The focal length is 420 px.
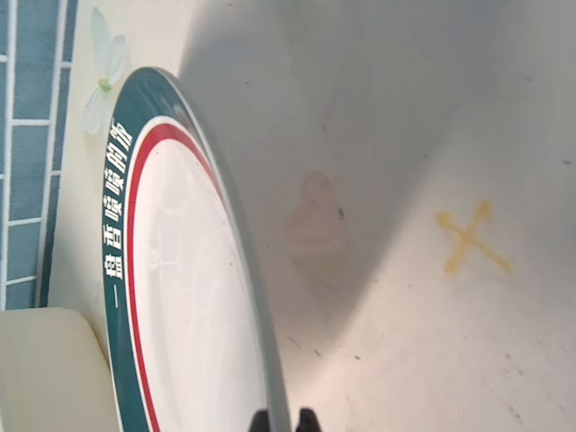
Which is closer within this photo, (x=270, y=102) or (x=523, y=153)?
(x=523, y=153)

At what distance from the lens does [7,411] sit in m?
0.312

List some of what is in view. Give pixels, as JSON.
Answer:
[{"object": "red-ringed plate", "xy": [197, 319]}]

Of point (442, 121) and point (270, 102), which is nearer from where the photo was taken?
point (442, 121)

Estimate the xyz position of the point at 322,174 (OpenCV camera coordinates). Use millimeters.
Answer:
(15, -17, 177)

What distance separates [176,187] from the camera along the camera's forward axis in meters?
0.161

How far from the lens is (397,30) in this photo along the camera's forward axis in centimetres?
14.3

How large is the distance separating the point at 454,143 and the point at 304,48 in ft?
0.254

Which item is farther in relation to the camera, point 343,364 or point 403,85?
point 343,364

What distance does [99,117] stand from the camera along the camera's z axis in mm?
357

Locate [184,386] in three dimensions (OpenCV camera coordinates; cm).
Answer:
(-4.3, 6.5, 17.4)

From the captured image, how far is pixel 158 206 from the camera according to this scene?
0.175 meters

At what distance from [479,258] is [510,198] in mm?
20

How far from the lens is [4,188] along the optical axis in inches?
17.94

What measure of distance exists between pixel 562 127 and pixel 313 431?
0.315 feet

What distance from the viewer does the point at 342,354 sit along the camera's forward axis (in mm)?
179

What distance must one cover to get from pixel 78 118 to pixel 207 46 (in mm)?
233

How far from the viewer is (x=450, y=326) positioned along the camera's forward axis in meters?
0.142
